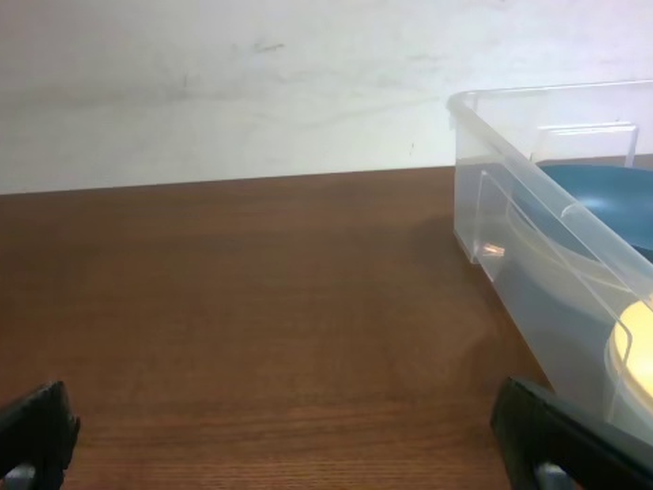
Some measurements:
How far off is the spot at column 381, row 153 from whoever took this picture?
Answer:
The depth is 61.9 cm.
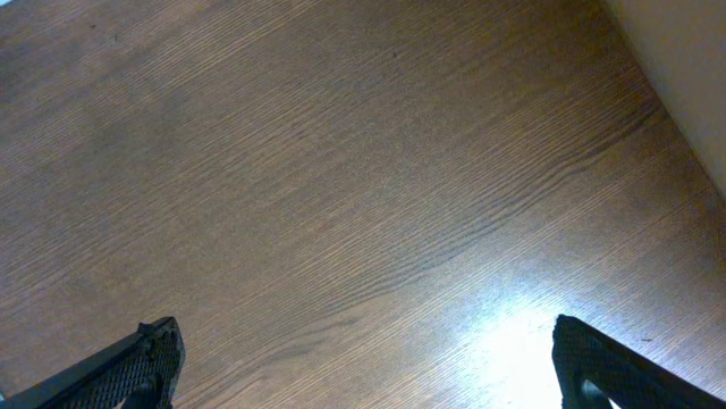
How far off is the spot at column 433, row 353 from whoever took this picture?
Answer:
The depth is 33.9 cm.
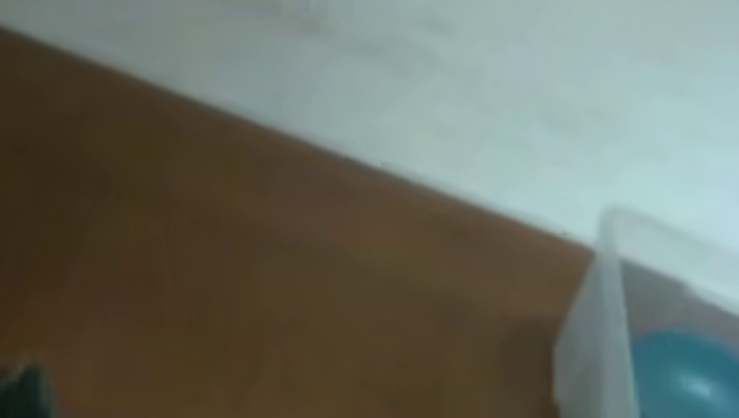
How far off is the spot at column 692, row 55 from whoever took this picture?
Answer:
The depth is 65.4 cm.
